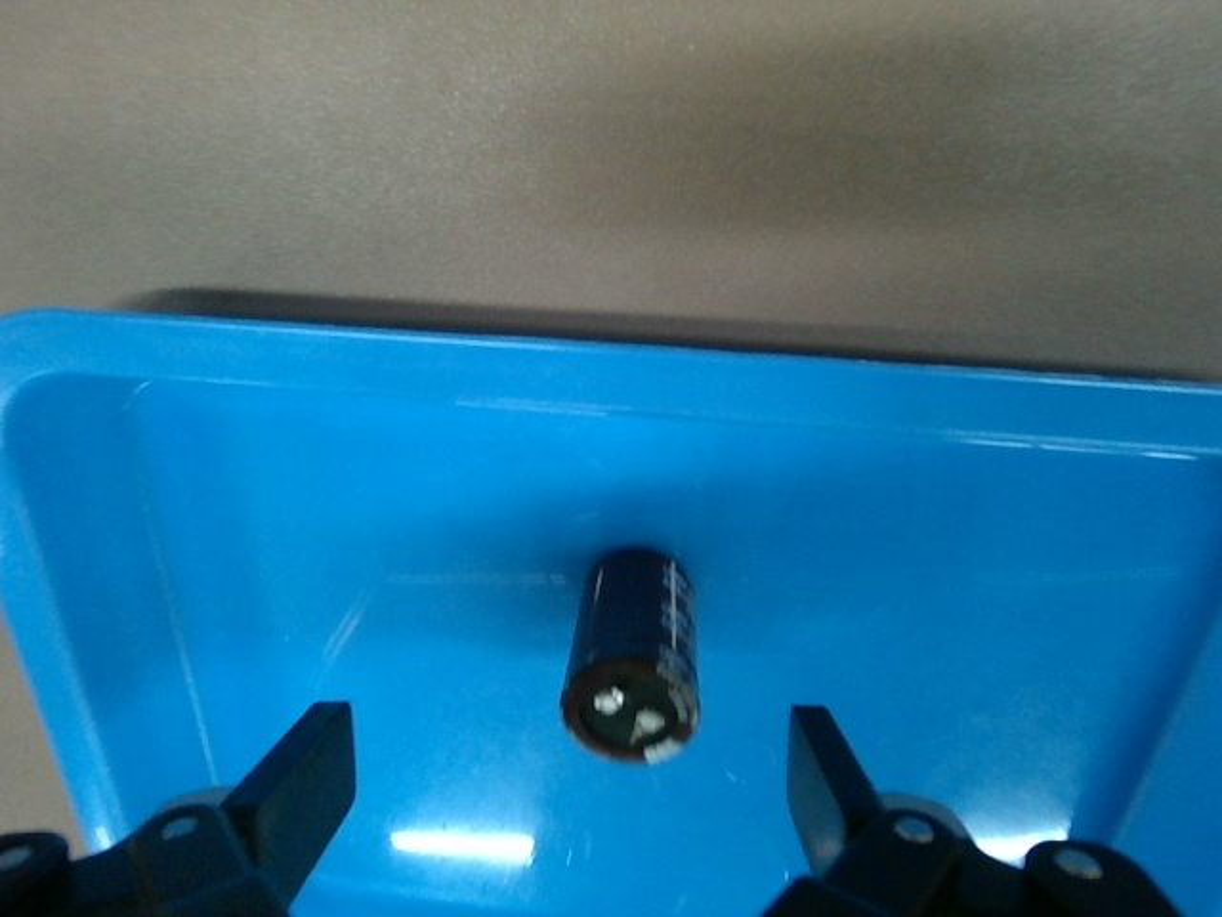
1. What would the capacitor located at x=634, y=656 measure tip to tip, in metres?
0.052 metres or so.
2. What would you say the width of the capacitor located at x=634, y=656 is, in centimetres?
Something like 2.8 centimetres.
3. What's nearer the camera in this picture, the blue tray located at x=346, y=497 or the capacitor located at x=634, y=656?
The capacitor is nearer.
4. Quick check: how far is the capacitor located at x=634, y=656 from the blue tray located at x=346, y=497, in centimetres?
Looks like 9.1 centimetres.
